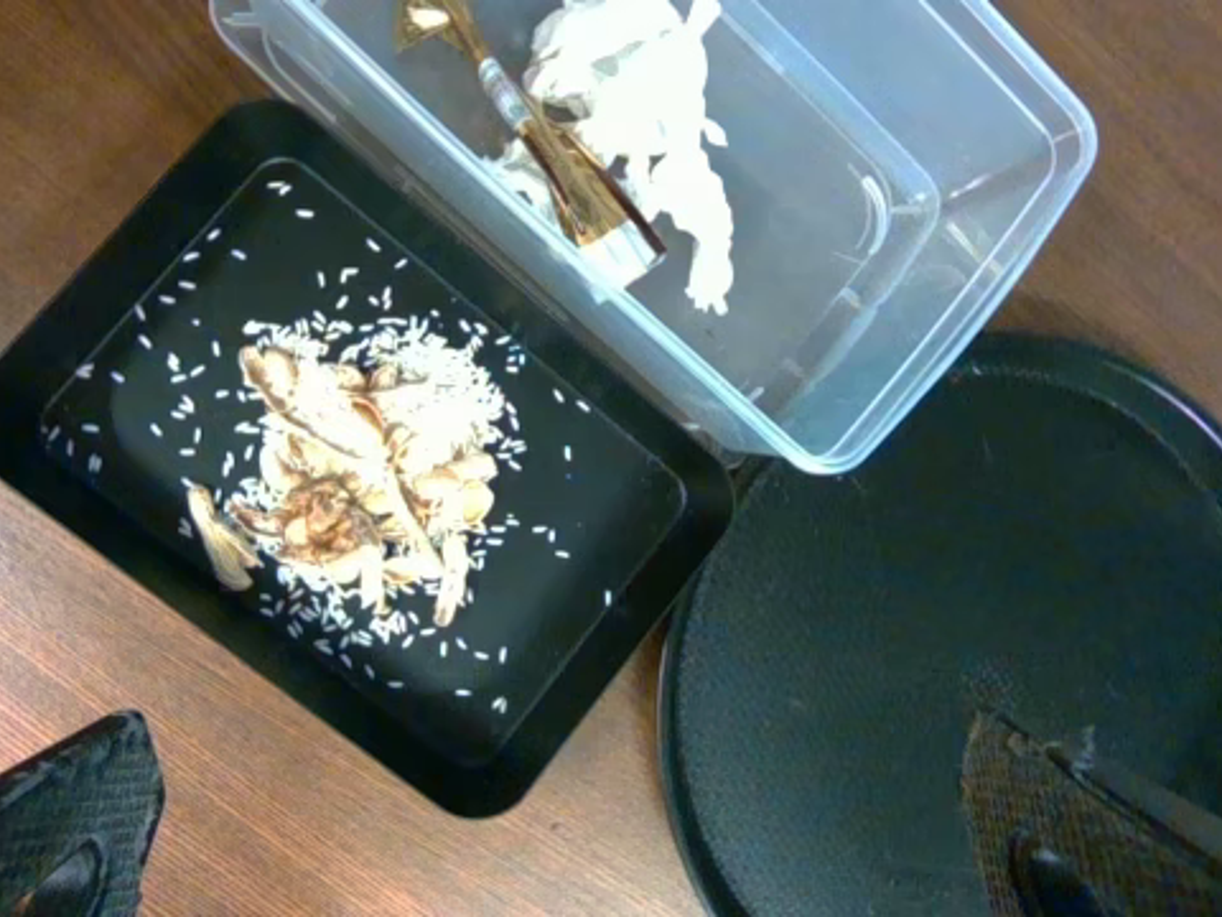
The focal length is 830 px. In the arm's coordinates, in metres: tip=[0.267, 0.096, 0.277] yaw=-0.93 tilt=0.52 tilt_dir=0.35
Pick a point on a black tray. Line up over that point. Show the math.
Black tray: at (459, 701)
Where the gripper would land: (462, 563)
Gap right in the image ≈ -0.001 m
Gap up in the image ≈ -0.063 m
Image right, in the arm's axes = (cos(yaw), sin(yaw)) = (cos(-0.93), sin(-0.93)) = (0.598, -0.802)
Image up, in the arm's axes = (-sin(yaw), cos(yaw)) = (0.802, 0.598)
Move = gap right * image right + gap up * image up = -0.001 * (0.598, -0.802) + (-0.063) * (0.802, 0.598) = (-0.051, -0.037) m
Goal = tip + move = (0.267, 0.096) + (-0.051, -0.037) = (0.216, 0.059) m
Distance to move = sqrt((-0.051)^2 + (-0.037)^2) = 0.063 m
Lined up before the move (within 0.02 m)? 0.063 >= 0.02, so no
